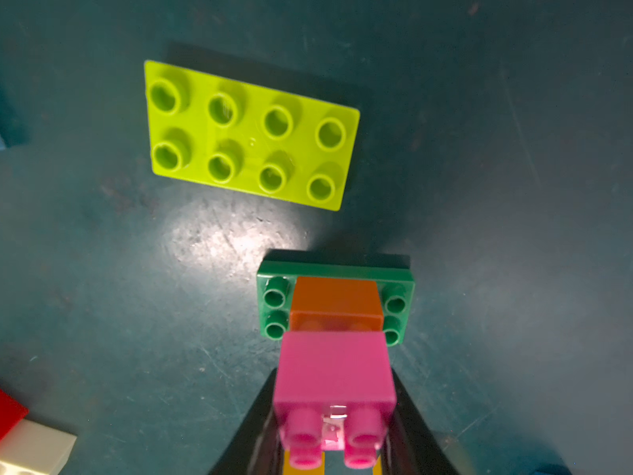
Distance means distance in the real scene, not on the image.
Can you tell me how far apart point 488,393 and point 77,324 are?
0.700 feet

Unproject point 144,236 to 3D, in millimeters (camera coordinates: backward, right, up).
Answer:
(-111, -70, 1)

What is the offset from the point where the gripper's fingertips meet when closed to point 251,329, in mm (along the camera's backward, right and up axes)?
(-35, -35, 8)

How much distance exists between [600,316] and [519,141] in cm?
9.5

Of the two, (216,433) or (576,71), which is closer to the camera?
(576,71)

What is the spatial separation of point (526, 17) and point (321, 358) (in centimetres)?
11.0

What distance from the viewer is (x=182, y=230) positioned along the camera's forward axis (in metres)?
0.109

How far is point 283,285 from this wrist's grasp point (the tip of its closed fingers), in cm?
3.7

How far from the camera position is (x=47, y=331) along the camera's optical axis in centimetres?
13.5

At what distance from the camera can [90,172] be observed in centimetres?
10.1

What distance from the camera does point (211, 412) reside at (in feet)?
0.516

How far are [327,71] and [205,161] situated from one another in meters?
0.047

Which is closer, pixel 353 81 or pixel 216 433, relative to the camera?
pixel 353 81

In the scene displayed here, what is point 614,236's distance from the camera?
104 millimetres

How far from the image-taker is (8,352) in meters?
0.141

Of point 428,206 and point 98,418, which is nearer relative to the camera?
point 428,206

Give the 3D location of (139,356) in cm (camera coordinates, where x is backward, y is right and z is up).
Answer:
(-14.0, -9.1, -5.7)

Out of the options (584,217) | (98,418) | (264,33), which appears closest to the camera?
(264,33)

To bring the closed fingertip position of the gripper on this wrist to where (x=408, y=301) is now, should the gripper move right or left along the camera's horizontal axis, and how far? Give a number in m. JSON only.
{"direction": "right", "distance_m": 0.034}

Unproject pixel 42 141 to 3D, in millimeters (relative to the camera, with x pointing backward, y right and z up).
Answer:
(-97, -97, 32)

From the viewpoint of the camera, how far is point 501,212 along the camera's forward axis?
10.1cm

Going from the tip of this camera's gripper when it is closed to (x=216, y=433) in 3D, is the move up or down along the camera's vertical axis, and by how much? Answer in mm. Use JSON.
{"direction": "down", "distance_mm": 62}

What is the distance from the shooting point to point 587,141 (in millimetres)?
90

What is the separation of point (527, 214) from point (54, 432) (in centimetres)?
27.6

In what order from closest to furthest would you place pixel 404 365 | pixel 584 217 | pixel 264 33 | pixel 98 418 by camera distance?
pixel 264 33 < pixel 584 217 < pixel 404 365 < pixel 98 418

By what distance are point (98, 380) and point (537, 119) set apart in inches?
9.04

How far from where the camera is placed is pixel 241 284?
0.392 ft
